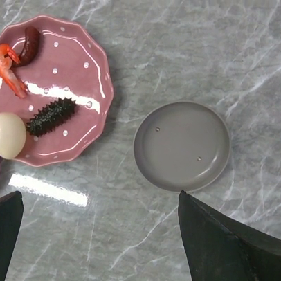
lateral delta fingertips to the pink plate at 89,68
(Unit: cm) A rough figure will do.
The lateral move that lines the hand up with the pink plate at 89,68 is 2 cm left.
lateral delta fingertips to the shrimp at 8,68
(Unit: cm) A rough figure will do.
The lateral move that lines the hand up with the shrimp at 8,68 is 13 cm left.
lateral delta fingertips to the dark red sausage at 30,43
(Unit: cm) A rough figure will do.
The lateral move that lines the hand up with the dark red sausage at 30,43 is 10 cm left.
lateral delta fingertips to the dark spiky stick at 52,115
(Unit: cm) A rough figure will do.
The lateral move that lines the hand up with the dark spiky stick at 52,115 is 7 cm left.
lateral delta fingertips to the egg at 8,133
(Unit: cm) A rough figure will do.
The lateral move that lines the hand up with the egg at 8,133 is 12 cm left.
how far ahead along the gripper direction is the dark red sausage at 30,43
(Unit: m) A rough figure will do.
Ignoring sideways offset, the dark red sausage at 30,43 is ahead of the fingertips along the approach axis by 0.27 m.
